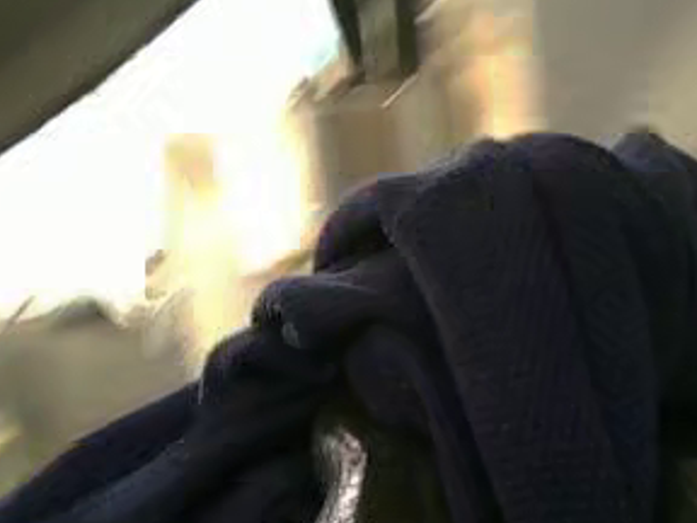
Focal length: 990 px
<question>In this picture, how far from the camera is pixel <22, 509>? (in meters) Answer in a sentence.</question>
<answer>Its depth is about 0.116 metres.</answer>
<question>In terms of distance from the camera, does pixel <497, 499> exceed pixel <301, 332>?</question>
<answer>No.</answer>
<question>What distance is there between pixel <301, 332> and the navy blue garment near <562, 330>? (in meters) Tell me briefly.</question>
<answer>0.027 metres</answer>
<question>At what distance from the camera does pixel <173, 458> appear? (in meters) Answer in a sentence.</question>
<answer>Pixel <173, 458> sits about 0.104 metres away.</answer>
<question>Report the depth value at the navy blue garment near <562, 330>. (in meters) Answer in a sentence.</question>
<answer>Its depth is about 0.069 metres.</answer>
<question>What's the camera depth reading for pixel <649, 153>? (in meters) Answer in a sentence.</question>
<answer>That's 0.090 metres.</answer>
<question>What's the distance from my viewpoint to pixel <473, 398>? (in meters) Tell me briefly.</question>
<answer>About 0.068 metres.</answer>
